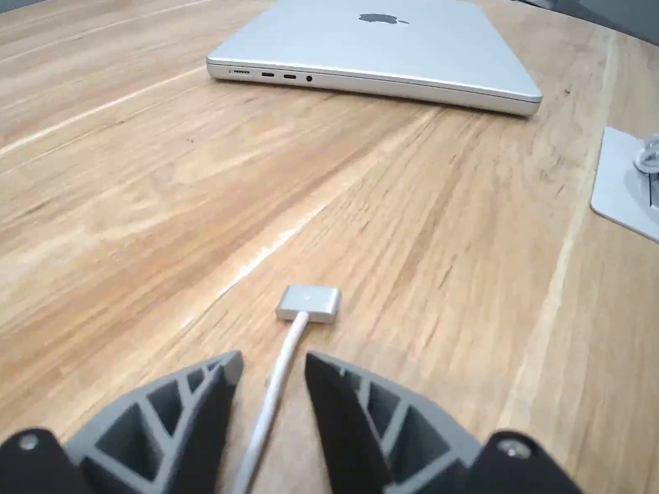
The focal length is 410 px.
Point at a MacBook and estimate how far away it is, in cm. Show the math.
Position in the image: (378, 43)
Opposite edges: (240, 28), (520, 61)
Size in the image = √((520 − 240)² + (61 − 28)²) = 282 px
Actual size ≈ 21.9 cm
Depth = focal length × actual size / size in the image = 410 × 21.9 / 282 = 31.8 cm
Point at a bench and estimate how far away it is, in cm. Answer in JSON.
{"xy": [87, 222], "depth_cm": 16.8}
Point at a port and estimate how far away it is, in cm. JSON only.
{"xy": [241, 72], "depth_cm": 26.9}
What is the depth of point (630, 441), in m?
0.096
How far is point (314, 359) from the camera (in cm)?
11.0
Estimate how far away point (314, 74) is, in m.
0.258
